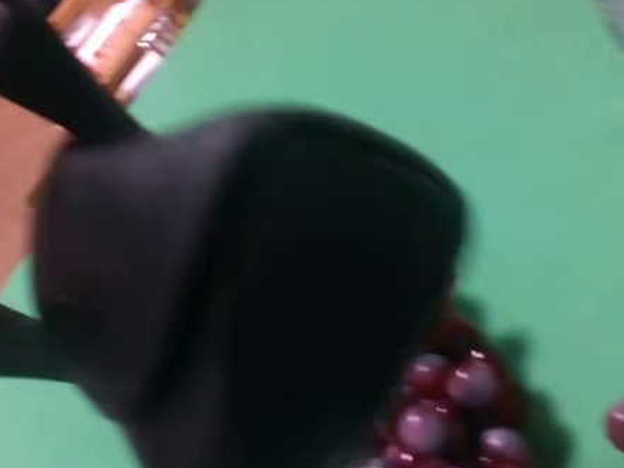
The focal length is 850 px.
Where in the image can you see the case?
(255,320)

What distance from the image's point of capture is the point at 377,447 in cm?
34.7

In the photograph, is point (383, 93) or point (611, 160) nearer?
point (611, 160)

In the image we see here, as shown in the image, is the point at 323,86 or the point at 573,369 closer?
the point at 573,369

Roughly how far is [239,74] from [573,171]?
32.9 cm

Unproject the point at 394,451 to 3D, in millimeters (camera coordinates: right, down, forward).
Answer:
(32, 85, 332)

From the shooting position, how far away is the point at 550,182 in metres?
0.42

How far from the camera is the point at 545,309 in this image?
1.258 feet

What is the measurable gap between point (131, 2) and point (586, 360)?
1202 mm

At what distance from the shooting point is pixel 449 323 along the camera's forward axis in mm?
367

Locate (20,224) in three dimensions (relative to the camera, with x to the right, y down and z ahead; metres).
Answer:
(-0.780, -0.027, 2.278)

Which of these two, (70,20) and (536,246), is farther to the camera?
(70,20)

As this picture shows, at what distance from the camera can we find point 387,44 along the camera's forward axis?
57.5 cm

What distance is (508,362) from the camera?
1.249 feet

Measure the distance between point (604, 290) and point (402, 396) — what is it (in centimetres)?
10.2

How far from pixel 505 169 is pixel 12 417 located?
38.3 cm

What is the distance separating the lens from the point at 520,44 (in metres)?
0.49

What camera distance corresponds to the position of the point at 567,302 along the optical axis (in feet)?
1.24
